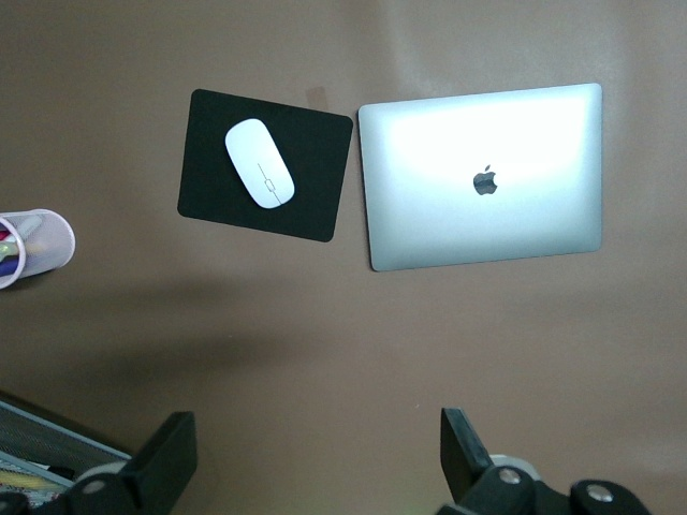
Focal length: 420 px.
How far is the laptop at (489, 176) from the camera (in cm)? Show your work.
Actual size ~ 30.2 cm
Opposite edges: (365, 189), (601, 166)
Apparent size = sqrt((601 - 365)**2 + (189 - 166)**2) = 237 px
Distance = focal length * actual size / apparent size = 420 * 30.2 / 237 = 53.5 cm
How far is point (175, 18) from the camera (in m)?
0.505
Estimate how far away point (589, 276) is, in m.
0.554
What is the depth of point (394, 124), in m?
0.517
